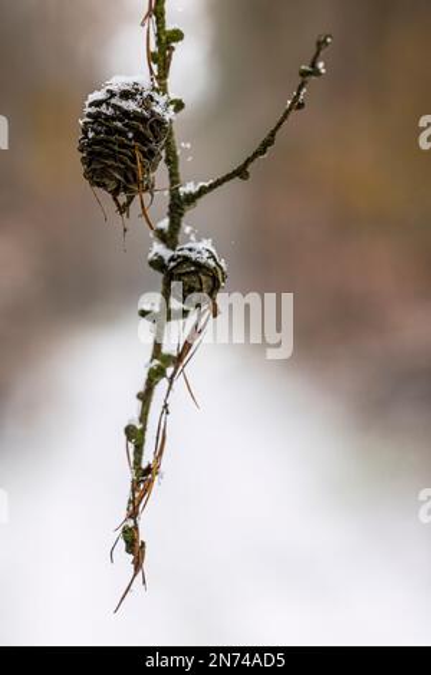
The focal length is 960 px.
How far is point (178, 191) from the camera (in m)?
0.224
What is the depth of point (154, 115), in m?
0.220
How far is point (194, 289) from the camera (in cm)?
21.9
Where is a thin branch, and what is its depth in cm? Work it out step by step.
Location: (272, 134)
Opposite edges: (190, 207), (331, 36)
Apparent span = √((331 − 190)² + (207 − 36)²) = 222 px
Physical span ≈ 5.0 cm
Distance from the camera = focal length × physical span ÷ apparent span = 960 × 5.0 ÷ 222 = 21.6 cm
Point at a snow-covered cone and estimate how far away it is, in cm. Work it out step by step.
Location: (124, 138)
Opposite edges: (121, 211), (131, 78)
Apparent span = √((131 − 121)² + (211 − 78)²) = 133 px
Physical span ≈ 3.1 cm
Distance from the camera = focal length × physical span ÷ apparent span = 960 × 3.1 ÷ 133 = 22.4 cm
